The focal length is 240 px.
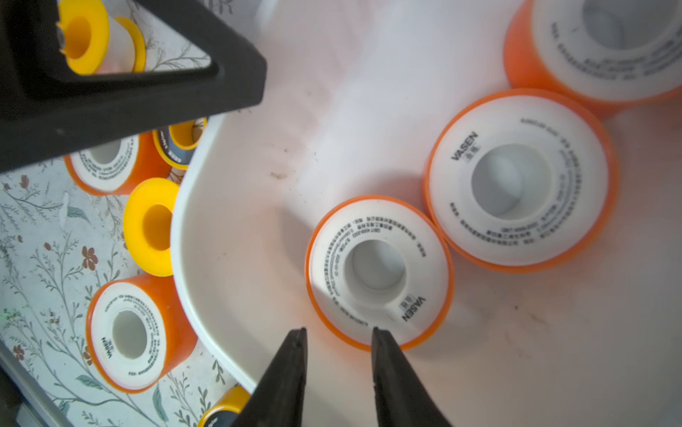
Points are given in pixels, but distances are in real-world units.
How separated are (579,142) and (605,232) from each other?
2.07 inches

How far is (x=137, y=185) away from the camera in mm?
161

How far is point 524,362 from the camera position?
12.7 centimetres

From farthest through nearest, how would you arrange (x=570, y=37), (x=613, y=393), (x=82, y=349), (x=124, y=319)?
1. (x=82, y=349)
2. (x=124, y=319)
3. (x=613, y=393)
4. (x=570, y=37)

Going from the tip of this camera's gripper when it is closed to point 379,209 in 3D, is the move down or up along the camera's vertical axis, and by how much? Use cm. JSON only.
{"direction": "up", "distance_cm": 5.0}

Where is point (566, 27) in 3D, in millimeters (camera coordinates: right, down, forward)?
(94, -69, 97)

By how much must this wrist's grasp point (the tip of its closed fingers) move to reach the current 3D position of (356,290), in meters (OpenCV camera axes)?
(0.010, -0.010, 0.034)

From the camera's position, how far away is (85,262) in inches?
7.99

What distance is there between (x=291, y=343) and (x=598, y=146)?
14.0cm

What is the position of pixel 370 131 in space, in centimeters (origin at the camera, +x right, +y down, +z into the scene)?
(1.9, -4.2, 13.9)

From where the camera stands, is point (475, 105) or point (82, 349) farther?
point (82, 349)

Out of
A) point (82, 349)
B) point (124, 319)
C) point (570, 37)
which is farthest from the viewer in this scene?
point (82, 349)

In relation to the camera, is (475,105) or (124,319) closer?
(475,105)

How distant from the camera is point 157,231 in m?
0.159

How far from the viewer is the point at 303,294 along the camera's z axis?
0.146 metres

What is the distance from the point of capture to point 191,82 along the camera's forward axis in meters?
0.071

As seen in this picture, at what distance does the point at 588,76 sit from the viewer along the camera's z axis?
96 millimetres

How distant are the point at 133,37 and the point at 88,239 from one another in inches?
6.17

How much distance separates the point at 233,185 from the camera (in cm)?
11.1

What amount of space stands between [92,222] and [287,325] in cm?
20.0

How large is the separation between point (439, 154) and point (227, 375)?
19.6 cm

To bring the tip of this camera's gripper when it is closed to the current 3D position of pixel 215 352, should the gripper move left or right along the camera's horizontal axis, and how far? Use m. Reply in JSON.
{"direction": "left", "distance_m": 0.049}

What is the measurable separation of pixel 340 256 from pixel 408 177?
0.187 ft

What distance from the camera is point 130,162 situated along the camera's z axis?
156 millimetres

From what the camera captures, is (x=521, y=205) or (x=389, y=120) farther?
(x=389, y=120)

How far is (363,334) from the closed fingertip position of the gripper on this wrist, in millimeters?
29

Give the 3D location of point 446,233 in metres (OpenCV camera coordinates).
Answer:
(0.050, 0.011, 0.110)
